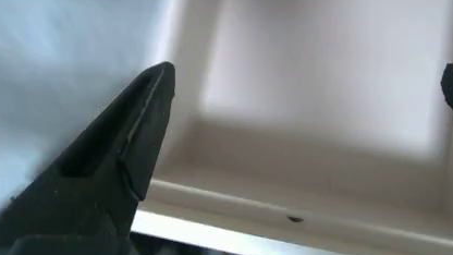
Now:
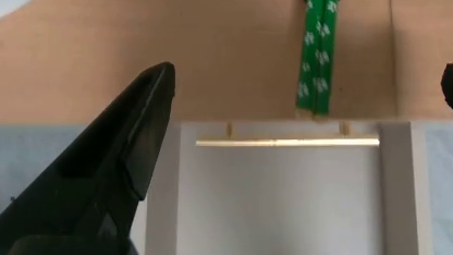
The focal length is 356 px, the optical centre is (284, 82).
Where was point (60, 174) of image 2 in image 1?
on the gripper
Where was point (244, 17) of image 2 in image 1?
out of view
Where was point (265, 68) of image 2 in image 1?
out of view
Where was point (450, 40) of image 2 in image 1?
out of view
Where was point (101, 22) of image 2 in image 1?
out of view
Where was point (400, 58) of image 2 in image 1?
out of view
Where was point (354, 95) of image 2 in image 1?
out of view
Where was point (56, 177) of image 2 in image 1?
on the gripper
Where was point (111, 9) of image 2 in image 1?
out of view
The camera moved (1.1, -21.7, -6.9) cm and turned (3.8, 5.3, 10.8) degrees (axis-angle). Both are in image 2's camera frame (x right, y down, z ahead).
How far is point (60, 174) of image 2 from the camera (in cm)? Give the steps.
Match in image 1: it moves with the camera, so can't triangulate
Depth: about 8.8 cm
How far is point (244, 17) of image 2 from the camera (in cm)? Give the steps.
Match in image 1: out of view, so can't triangulate
Depth: about 16.8 cm
